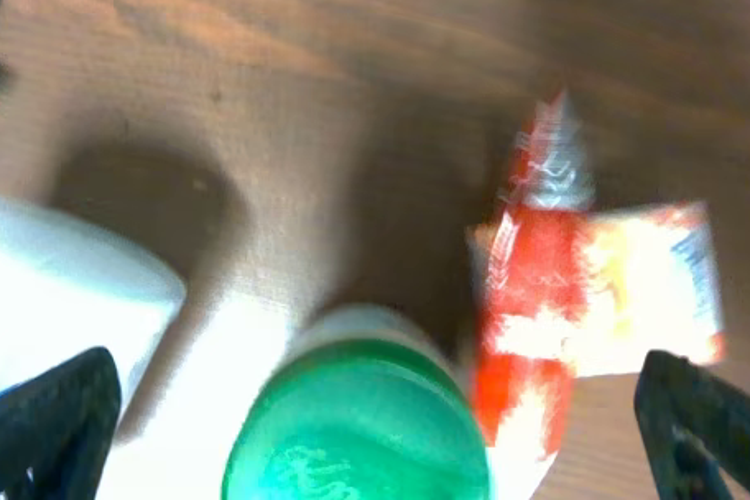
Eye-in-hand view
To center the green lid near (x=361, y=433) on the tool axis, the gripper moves 0.2 centimetres left and 2.8 centimetres down.
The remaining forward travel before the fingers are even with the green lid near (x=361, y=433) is 1.7 centimetres.
